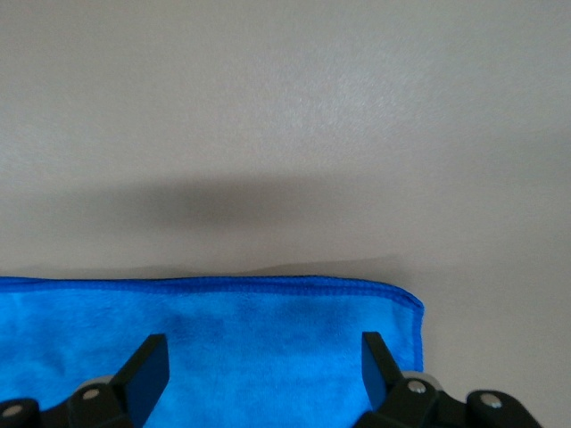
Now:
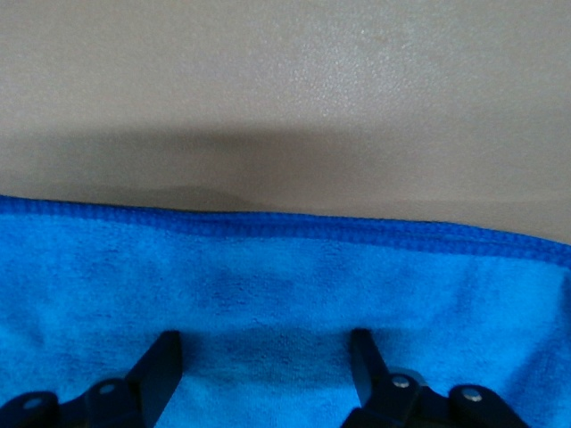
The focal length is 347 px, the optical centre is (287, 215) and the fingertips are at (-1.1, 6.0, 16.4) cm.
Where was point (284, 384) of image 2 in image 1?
[225, 390]
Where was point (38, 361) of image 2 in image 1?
[61, 385]
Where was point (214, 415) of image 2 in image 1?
[180, 415]
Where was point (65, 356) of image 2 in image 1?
[79, 380]
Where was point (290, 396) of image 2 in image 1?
[230, 398]
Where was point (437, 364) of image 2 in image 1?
[326, 369]
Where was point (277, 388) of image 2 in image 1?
[221, 393]
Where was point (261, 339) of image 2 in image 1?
[207, 358]
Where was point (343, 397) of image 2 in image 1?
[267, 397]
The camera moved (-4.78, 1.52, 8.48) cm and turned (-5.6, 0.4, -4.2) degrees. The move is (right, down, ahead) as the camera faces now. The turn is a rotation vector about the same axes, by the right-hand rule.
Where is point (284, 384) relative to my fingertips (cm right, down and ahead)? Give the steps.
Match in image 1: (225, 390)
Lens distortion: small
Without the rotation = (225, 390) rotated by (5.6, -0.4, 4.2) degrees = (214, 345)
Disparity in x = 214 − 284 = -70 px
Pixels from centre = 214 − 287 = -73 px
Depth = (focal length × move right − pixels from centre × move ahead) ÷ disparity = (347 × (-4.78) − (-73) × 8.48) ÷ (-70) = (-1658.66 − (-619.04)) ÷ (-70) = -1039.62 ÷ (-70) = 14.9 cm
Right of the camera ≈ -0.2 cm
Down from the camera ≈ 7.4 cm
Offset = (right, down, depth) − fingertips = (-0.2, 7.4, 14.9) − (-1.1, 6.0, 16.4) = (0.9, 1.4, -1.5) cm
Between the fingers? maybe
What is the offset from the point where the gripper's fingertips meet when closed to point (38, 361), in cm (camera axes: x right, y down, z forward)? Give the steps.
Match in image 1: (61, 385)
Lens distortion: small
Without the rotation = (61, 385) rotated by (5.6, -0.4, 4.2) degrees = (56, 329)
Disparity in y = 329 − 361 = -32 px
Pixels from centre = 329 − 215 = 114 px
Depth = (focal length × move down − pixels from centre × move ahead) ÷ disparity = (347 × 1.52 − 114 × 8.48) ÷ (-32) = (527.44 − 966.72) ÷ (-32) = -439.28 ÷ (-32) = 13.7 cm
Right of the camera = (x − centre x) × depth ÷ focal length = (38 − 287) × 13.7 ÷ 347 = -9.8 cm
Down from the camera = (y − centre y) × depth ÷ focal length = (361 − 215) × 13.7 ÷ 347 = 5.8 cm
Offset = (right, down, depth) − fingertips = (-9.8, 5.8, 13.7) − (-1.1, 6.0, 16.4) = (-8.7, -0.2, -2.7) cm
Between the fingers? no
